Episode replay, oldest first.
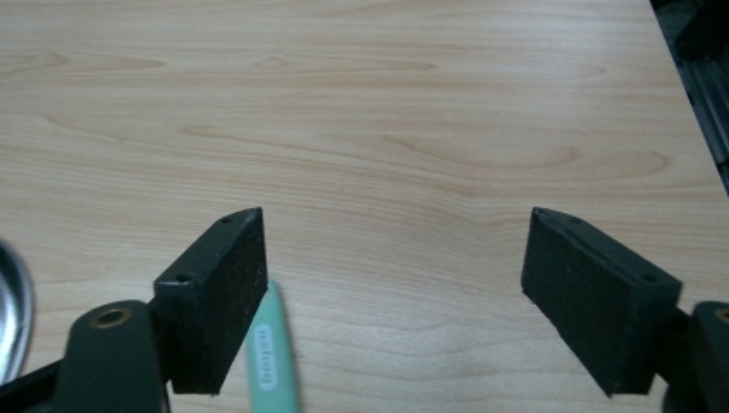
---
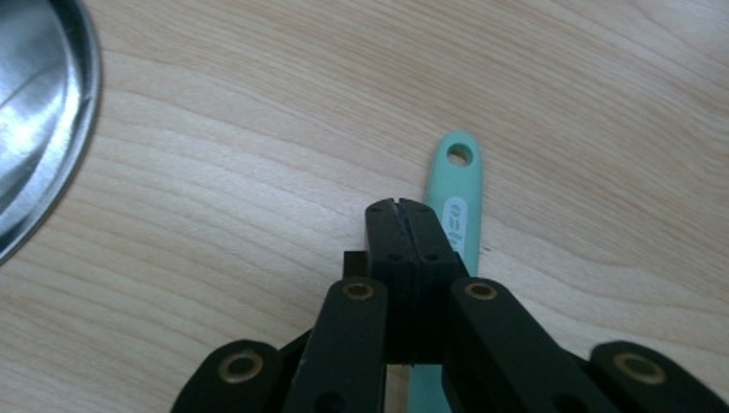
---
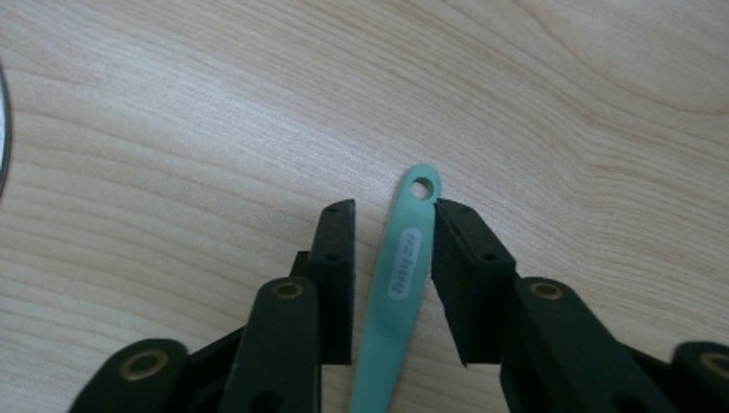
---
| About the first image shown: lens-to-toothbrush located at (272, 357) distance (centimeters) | 14 |
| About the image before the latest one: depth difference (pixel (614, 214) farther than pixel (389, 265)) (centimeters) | 4 |
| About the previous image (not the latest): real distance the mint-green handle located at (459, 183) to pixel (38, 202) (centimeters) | 13 |
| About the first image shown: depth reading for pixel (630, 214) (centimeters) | 17 |
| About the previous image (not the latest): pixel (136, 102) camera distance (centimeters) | 13 |
